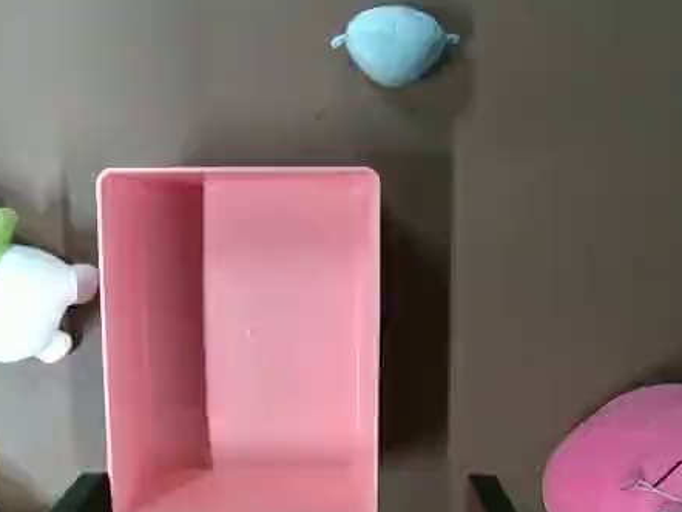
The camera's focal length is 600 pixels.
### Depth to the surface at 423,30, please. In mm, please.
545 millimetres

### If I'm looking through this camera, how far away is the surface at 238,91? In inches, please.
23.6 inches

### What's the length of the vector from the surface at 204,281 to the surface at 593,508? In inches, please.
16.8 inches

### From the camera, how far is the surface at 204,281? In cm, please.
61.0 centimetres

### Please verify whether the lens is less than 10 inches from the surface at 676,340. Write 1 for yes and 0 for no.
0

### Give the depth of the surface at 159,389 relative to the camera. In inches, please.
23.6 inches

